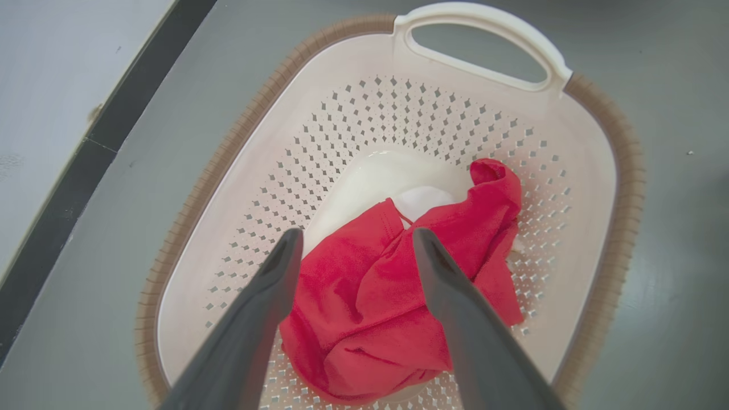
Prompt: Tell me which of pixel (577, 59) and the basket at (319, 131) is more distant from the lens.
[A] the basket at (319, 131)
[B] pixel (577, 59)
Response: B

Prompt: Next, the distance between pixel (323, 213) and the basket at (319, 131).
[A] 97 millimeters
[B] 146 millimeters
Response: A

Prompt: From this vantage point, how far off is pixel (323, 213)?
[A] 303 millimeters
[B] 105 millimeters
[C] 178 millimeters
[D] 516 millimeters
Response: A

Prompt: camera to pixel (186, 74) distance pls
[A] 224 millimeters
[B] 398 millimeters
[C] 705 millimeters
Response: B

